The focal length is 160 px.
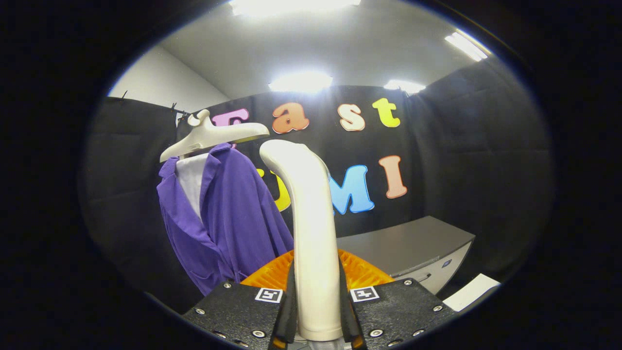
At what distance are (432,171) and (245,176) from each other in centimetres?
105.9

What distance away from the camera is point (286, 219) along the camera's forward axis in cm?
86.9

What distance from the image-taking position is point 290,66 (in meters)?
2.130

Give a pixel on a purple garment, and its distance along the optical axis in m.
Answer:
(233, 214), 0.313 m

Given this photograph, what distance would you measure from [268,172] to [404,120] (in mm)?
1036

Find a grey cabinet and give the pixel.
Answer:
[413,248]

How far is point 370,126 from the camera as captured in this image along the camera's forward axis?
0.957 m

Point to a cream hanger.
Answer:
(214, 133)

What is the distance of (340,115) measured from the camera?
0.945 m

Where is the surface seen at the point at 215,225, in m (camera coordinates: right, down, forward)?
(-0.234, 0.118, 0.303)

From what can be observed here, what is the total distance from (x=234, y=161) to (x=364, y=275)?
1.128 feet

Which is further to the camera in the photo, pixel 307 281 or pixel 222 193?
pixel 222 193

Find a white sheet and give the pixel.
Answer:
(474, 291)

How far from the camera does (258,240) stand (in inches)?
12.57

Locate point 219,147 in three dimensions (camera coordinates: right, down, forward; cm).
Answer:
(-22.0, -8.9, 31.1)

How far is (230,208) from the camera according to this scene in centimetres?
31.1

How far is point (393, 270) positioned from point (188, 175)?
2.022ft

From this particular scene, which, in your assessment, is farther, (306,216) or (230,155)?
(230,155)

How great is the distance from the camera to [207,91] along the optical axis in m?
1.859

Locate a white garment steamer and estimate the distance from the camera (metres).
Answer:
[311, 219], 0.117 metres

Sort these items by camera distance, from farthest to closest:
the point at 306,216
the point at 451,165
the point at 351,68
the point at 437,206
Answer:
the point at 351,68 → the point at 437,206 → the point at 451,165 → the point at 306,216

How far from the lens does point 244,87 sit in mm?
2544
